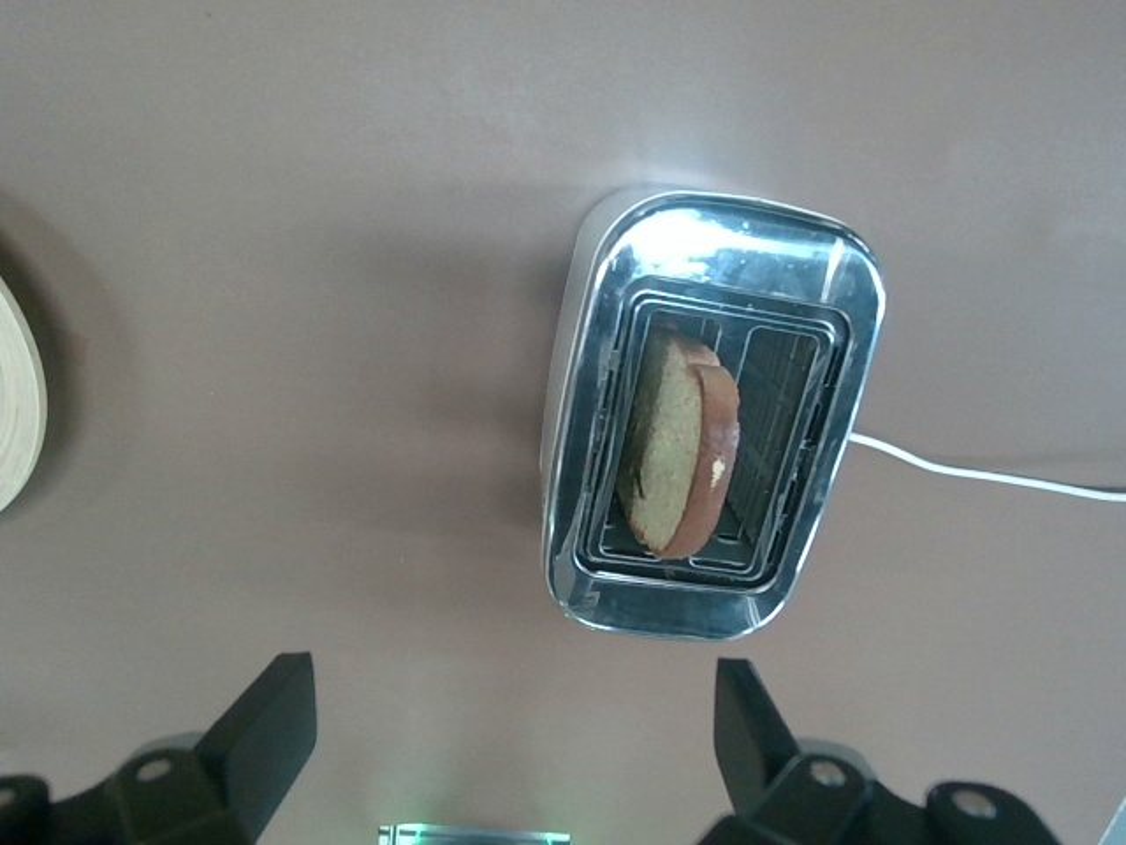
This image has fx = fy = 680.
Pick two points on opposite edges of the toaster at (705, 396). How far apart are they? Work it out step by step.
Physical size: about 24.8 cm
Edges: (659, 634), (744, 197)
Size in the image = sqrt((744 - 659)^2 + (634 - 197)^2) = 445 px
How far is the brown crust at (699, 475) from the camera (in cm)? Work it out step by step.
Physical size: about 9.4 cm
Edges: (683, 556), (721, 366)
Size in the image = sqrt((721 - 683)^2 + (556 - 366)^2) = 194 px
Distance from the camera = focal length * physical size / size in the image = 680 * 9.4 / 194 = 32.9 cm
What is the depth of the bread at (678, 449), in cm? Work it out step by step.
Physical size: about 10.8 cm
Edges: (656, 554), (702, 343)
Size in the image = sqrt((702 - 656)^2 + (554 - 343)^2) = 216 px
Distance from the camera = focal length * physical size / size in the image = 680 * 10.8 / 216 = 34.0 cm
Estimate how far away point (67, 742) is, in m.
0.635
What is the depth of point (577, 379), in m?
0.351
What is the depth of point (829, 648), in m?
0.636
